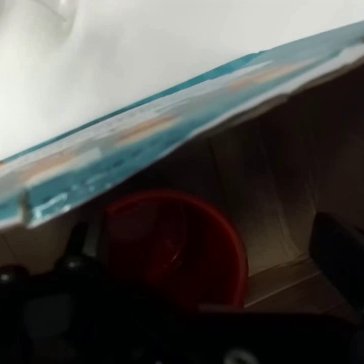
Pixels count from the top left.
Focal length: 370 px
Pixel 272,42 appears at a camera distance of twenty-seven centimetres.
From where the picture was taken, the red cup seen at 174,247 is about twenty-seven centimetres away.
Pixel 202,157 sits twenty-six centimetres from the camera.
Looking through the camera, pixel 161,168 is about twenty-six centimetres away.
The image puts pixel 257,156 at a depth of twenty-six centimetres.
